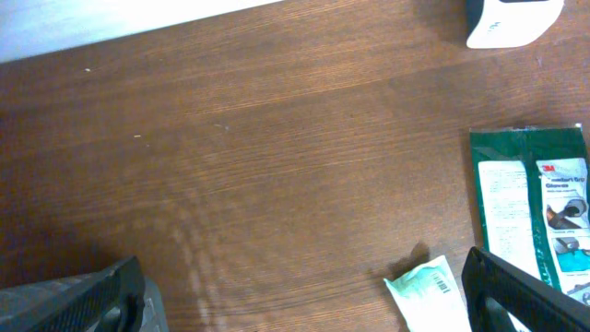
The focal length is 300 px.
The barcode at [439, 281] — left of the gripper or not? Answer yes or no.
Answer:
No.
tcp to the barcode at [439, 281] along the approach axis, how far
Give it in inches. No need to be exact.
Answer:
7in.
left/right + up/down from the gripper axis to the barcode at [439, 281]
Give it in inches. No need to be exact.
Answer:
7in to the right; 8in down.
